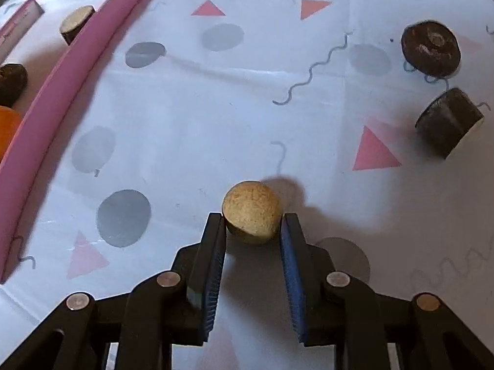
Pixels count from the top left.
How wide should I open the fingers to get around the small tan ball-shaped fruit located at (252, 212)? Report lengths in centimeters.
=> That'd be about 2.4 centimeters.
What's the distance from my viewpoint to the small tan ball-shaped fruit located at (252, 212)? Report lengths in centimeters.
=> The camera is 11.4 centimeters from the small tan ball-shaped fruit located at (252, 212).
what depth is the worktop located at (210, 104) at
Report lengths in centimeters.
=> Approximately 17.3 centimeters.
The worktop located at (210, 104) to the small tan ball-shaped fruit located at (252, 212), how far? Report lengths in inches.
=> ~3.2 inches
